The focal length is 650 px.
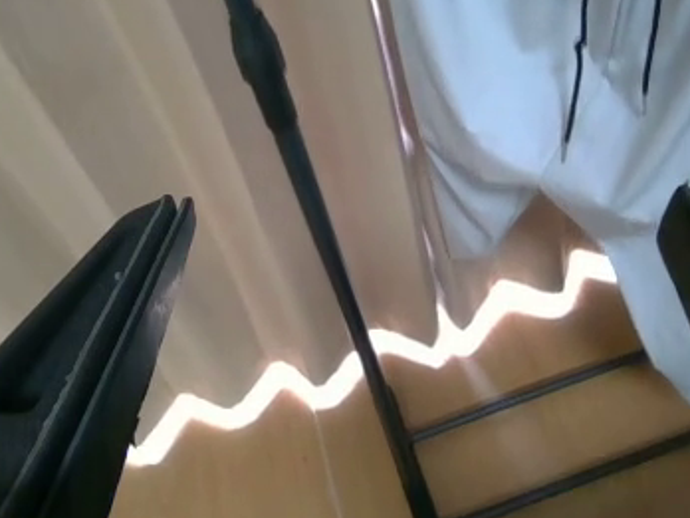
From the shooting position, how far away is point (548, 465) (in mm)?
1019

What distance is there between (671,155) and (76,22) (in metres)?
0.559

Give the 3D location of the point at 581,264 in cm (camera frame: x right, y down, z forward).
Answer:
(44.7, 1.0, 119.3)

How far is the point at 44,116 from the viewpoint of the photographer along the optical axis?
71.0 centimetres

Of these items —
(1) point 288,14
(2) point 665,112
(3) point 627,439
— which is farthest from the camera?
(3) point 627,439

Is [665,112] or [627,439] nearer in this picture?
[665,112]

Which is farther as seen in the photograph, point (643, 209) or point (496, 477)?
point (496, 477)

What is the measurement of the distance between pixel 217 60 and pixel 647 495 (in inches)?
34.19

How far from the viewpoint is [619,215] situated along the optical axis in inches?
20.55

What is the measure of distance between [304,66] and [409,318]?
1.642 feet

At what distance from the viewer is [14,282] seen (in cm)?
86.4

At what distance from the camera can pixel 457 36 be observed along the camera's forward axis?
0.524m

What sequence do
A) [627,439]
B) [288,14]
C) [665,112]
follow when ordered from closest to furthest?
[665,112], [288,14], [627,439]

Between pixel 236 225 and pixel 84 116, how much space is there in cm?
23.3

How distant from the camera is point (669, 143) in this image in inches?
17.57

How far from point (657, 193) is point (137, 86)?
0.523 meters

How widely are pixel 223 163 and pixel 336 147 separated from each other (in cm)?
14.5

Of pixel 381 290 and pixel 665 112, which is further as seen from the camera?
pixel 381 290

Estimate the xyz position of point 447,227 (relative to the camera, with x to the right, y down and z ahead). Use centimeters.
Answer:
(14.4, -4.6, 89.9)

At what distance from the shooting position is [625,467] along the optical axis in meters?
0.992

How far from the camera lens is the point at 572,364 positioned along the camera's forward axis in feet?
3.652

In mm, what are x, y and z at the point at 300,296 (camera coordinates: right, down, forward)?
(-66, 56, 1002)

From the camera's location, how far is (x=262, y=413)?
120.0 centimetres
